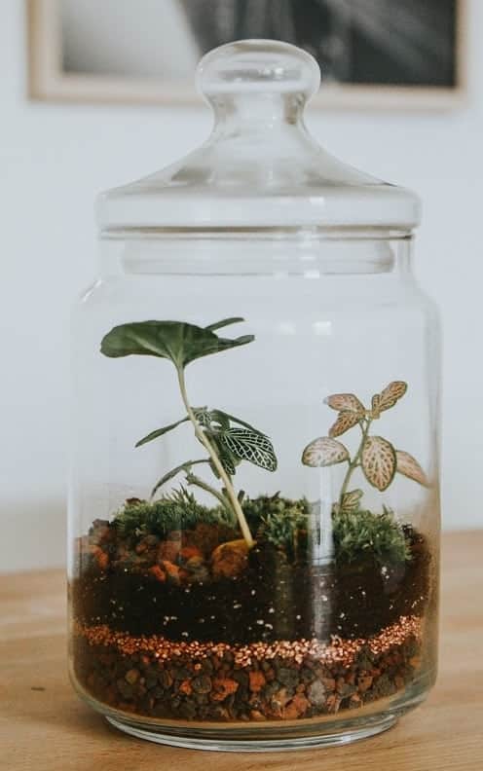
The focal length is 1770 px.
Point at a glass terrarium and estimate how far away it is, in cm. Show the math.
Position in the image: (254, 440)
Edges: (249, 747), (259, 41)
Apparent span = √((259 − 249)² + (747 − 41)²) = 706 px
True span ≈ 21.2 cm
Distance = focal length × true span ÷ apparent span = 1770 × 21.2 ÷ 706 = 53.2 cm
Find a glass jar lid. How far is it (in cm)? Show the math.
Position in the image: (259, 160)
Edges: (107, 192), (417, 198)
Apparent span = √((417 − 107)² + (198 − 192)²) = 310 px
True span ≈ 9.5 cm
Distance = focal length × true span ÷ apparent span = 1770 × 9.5 ÷ 310 = 54.2 cm
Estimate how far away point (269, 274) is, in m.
0.534
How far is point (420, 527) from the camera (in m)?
0.552
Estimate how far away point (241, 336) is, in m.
0.528
